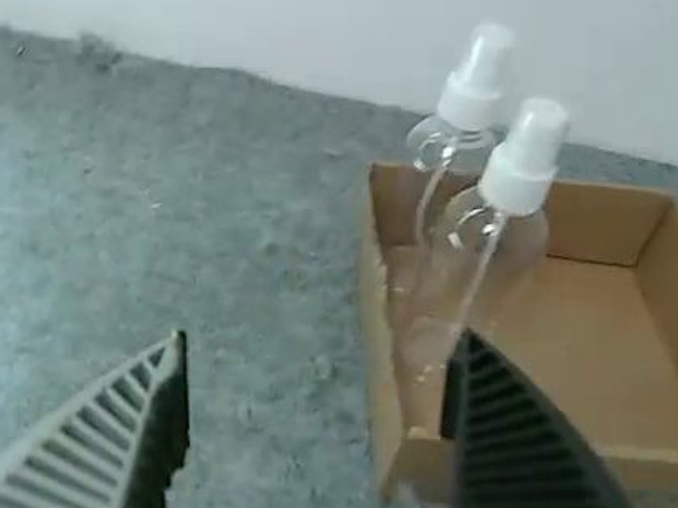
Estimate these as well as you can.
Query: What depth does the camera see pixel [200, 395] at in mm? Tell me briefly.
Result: 327 millimetres or so.
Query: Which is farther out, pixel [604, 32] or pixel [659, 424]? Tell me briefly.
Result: pixel [604, 32]
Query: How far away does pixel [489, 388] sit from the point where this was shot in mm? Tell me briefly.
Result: I'd say 114 millimetres.
